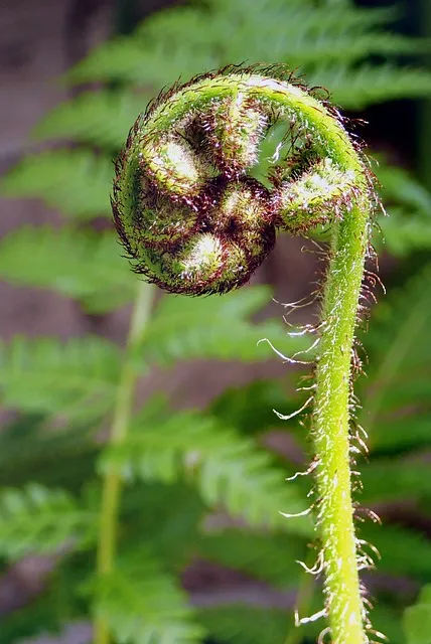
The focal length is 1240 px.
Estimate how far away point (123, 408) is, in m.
0.365
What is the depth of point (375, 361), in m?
0.413
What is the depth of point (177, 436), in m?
0.339
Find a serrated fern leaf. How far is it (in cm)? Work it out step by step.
Pixel: (208, 466)
Opposite edges: (130, 434), (303, 506)
Apparent size = √((303 − 130)² + (506 − 434)²) = 187 px
True size ≈ 5.0 cm
Distance = focal length × true size / apparent size = 1240 × 5.0 / 187 = 33.2 cm
